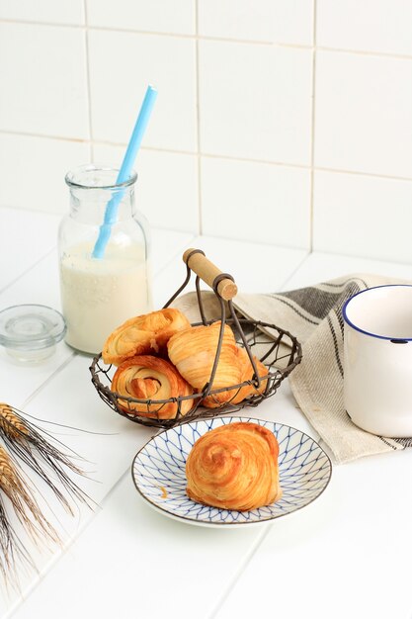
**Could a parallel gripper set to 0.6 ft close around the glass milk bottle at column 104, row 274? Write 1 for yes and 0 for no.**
1

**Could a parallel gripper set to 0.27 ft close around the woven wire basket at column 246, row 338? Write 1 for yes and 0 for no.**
0

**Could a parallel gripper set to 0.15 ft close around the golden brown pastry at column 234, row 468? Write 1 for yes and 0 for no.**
0

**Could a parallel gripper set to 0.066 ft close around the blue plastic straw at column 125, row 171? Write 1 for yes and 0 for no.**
1

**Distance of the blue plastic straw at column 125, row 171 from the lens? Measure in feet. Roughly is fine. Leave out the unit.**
5

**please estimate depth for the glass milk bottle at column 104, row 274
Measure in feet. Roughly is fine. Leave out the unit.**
5

